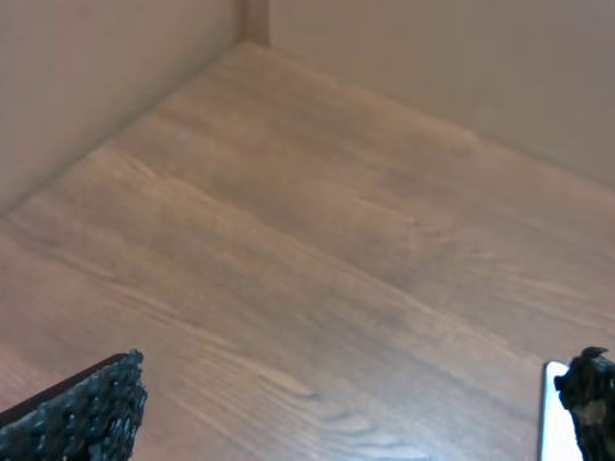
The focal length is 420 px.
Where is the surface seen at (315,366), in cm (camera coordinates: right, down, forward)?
(1.0, 15.2, 46.4)

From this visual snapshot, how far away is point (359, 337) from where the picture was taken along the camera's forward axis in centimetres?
48.6

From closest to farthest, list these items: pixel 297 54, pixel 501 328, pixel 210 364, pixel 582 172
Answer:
pixel 210 364 < pixel 501 328 < pixel 582 172 < pixel 297 54

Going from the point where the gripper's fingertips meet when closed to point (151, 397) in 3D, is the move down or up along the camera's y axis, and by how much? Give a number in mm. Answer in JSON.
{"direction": "down", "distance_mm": 138}

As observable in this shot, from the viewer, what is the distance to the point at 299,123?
70.8 centimetres

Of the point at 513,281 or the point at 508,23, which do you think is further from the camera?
the point at 508,23

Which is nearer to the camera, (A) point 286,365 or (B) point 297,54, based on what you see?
(A) point 286,365

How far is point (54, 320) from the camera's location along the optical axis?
19.12 inches

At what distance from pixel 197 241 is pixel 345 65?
45.0 cm

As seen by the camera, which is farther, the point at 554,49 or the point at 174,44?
the point at 174,44

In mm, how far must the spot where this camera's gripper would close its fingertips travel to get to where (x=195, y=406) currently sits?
391

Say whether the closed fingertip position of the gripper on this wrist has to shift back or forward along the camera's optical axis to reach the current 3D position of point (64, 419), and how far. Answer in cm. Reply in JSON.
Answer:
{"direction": "back", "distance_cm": 2.3}

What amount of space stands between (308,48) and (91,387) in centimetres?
81.6

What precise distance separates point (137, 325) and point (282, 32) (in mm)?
604

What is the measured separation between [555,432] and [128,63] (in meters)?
0.75

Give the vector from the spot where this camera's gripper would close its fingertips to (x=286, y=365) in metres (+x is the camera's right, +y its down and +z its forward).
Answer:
(-0.029, 0.116, 0.369)

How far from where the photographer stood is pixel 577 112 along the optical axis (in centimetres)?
62.1

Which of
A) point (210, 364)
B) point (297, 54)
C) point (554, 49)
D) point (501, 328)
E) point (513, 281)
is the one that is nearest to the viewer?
point (210, 364)

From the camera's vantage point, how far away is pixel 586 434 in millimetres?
83

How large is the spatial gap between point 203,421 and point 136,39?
54.8 cm

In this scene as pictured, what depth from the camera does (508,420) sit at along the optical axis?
0.43m

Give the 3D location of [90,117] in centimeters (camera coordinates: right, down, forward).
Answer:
(-31.5, -16.6, 63.3)

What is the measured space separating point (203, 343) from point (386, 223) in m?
0.29

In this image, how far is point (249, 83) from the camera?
0.77 metres

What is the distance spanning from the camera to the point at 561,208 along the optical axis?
2.053 ft

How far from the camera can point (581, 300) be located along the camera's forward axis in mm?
528

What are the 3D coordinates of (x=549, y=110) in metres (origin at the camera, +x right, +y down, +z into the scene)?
(0.392, -0.195, 0.641)
